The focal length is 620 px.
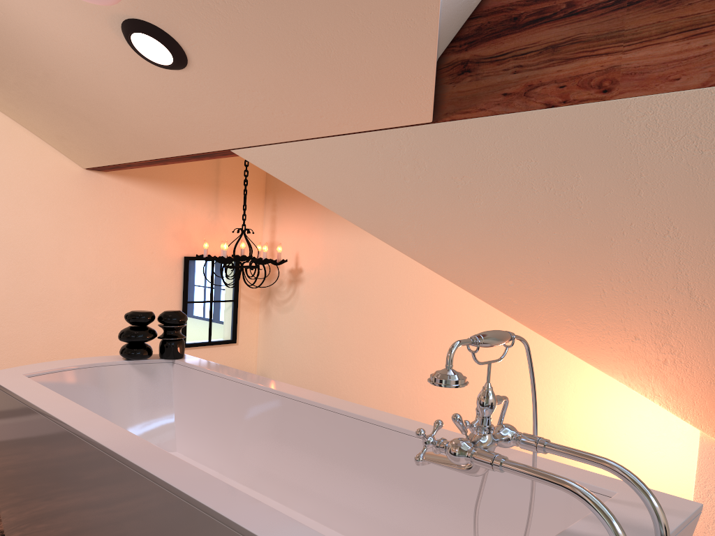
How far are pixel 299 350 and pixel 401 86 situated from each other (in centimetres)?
285

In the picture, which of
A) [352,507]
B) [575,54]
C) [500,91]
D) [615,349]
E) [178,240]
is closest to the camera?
[575,54]

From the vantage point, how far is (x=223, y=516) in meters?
1.15

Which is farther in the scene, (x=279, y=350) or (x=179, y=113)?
(x=279, y=350)

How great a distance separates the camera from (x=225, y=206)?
4425mm

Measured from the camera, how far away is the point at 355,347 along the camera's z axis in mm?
4027

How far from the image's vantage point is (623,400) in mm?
2843

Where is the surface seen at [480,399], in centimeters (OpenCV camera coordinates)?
(23, 20, 118)

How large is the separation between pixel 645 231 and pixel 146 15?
5.48 feet

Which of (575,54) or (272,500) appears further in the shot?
(272,500)

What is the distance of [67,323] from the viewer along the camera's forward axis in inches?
146

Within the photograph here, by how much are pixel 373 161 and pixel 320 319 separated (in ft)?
7.25

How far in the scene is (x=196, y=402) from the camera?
250 cm

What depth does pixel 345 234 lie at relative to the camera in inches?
160

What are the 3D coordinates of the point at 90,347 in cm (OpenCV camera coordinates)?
(-165, 34, 382)

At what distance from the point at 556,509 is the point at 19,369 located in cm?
191

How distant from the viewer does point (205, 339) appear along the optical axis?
441cm

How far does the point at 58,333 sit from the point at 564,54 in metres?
3.22

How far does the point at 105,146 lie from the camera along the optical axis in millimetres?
3219

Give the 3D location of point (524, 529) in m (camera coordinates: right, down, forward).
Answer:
(0.41, 0.58, 1.52)

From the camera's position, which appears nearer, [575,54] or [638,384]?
[575,54]

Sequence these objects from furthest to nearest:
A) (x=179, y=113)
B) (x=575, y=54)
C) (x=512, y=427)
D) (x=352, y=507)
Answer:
(x=179, y=113) → (x=352, y=507) → (x=575, y=54) → (x=512, y=427)

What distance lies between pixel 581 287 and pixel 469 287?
444 millimetres
